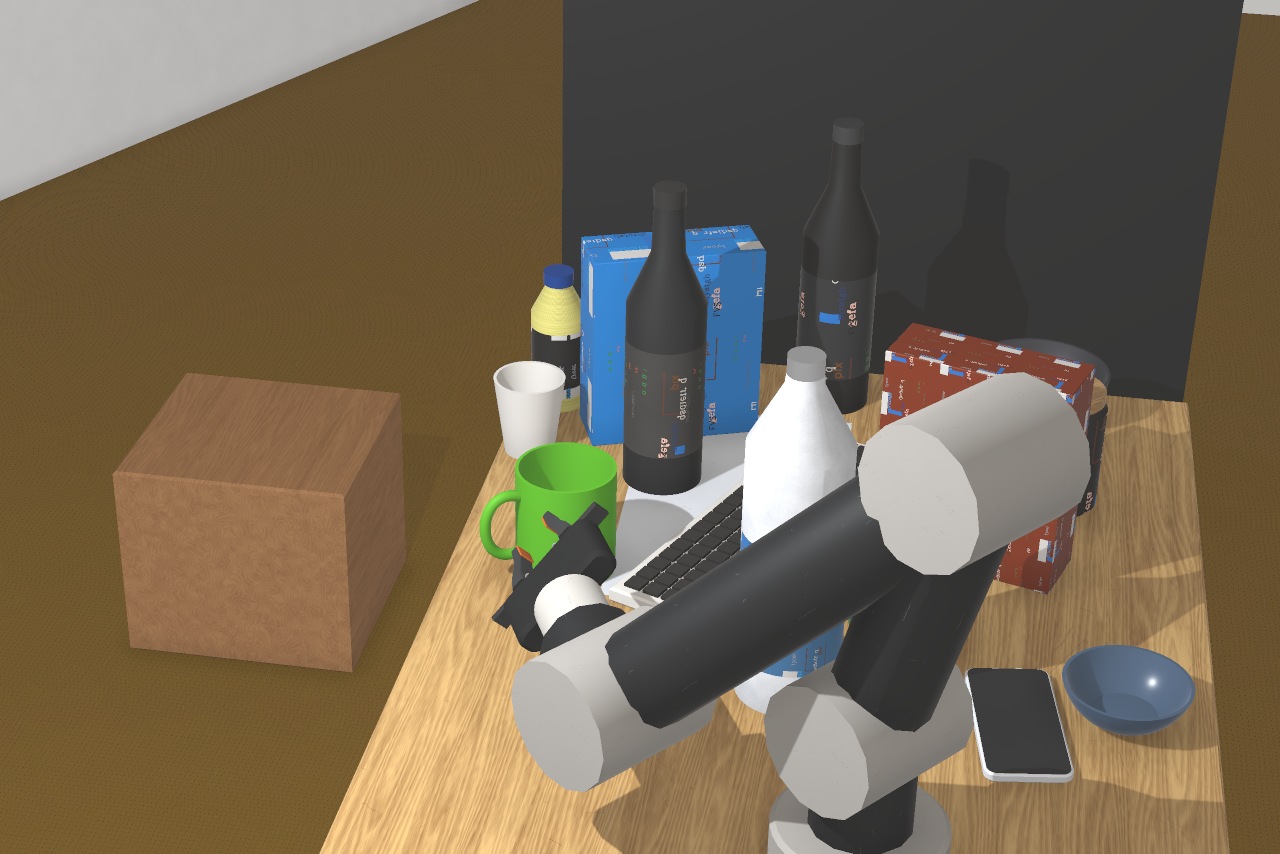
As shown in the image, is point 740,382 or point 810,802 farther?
point 740,382

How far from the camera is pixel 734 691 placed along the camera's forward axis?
1926 millimetres

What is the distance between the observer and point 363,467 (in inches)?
136.62

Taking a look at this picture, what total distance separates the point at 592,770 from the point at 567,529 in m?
0.27

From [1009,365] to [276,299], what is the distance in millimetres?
2855

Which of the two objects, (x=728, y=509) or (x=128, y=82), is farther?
(x=128, y=82)

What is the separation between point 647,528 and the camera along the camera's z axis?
2150mm

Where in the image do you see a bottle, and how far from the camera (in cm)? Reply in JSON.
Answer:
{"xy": [841, 273], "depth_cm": 227.4}

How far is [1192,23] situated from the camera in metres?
2.35

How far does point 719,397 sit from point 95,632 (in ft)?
5.42

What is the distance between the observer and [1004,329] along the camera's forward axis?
100.08 inches

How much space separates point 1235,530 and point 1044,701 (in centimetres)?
215.3

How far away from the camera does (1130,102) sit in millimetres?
2397

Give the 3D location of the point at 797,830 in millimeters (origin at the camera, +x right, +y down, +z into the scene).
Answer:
(116, 298, 1713)

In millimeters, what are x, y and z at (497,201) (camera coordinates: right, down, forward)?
(-315, -498, 5116)

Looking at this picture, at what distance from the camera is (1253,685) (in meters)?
3.55

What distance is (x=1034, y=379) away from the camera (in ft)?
5.00

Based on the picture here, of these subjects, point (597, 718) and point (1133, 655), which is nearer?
point (597, 718)
